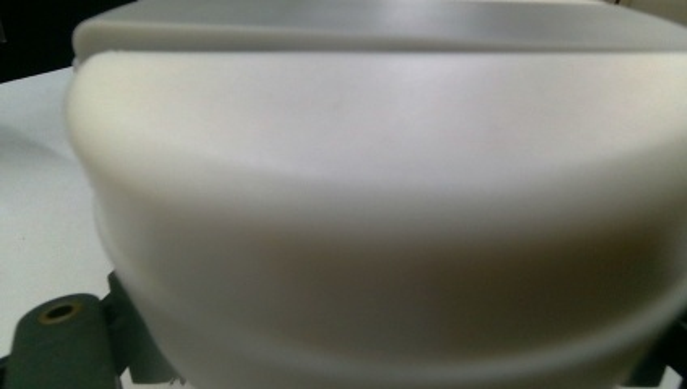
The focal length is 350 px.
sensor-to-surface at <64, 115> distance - 0.297 m.
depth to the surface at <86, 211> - 0.198 m.
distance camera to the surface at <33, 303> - 0.151 m.
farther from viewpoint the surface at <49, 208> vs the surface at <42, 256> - The surface at <49, 208>.
